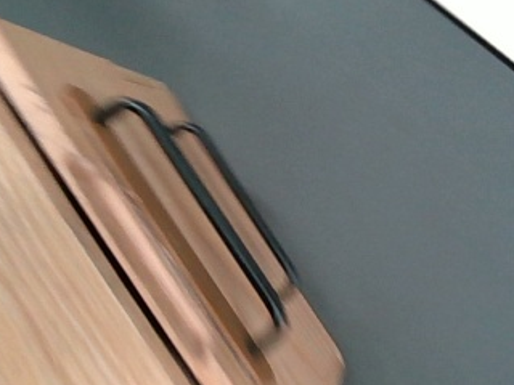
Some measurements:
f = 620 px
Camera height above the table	62.2 cm
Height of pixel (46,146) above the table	33.3 cm
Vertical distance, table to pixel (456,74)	0.0 cm
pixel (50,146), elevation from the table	33.3 cm
